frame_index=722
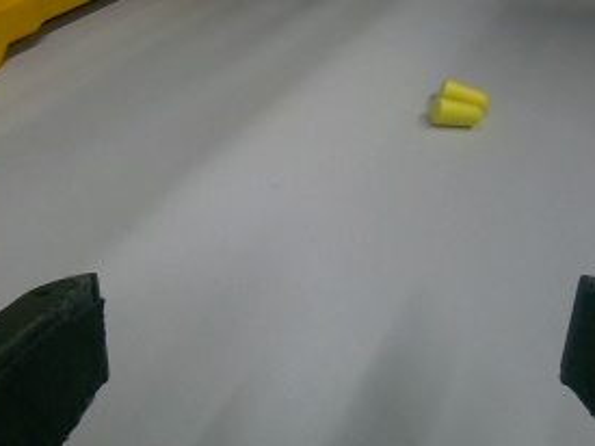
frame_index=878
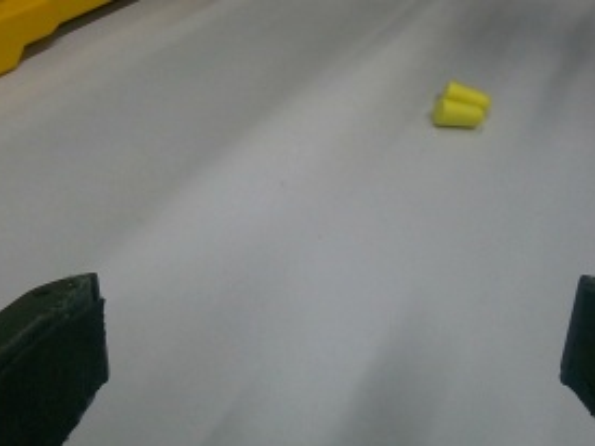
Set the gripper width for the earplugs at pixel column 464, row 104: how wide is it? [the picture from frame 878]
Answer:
2.6 cm
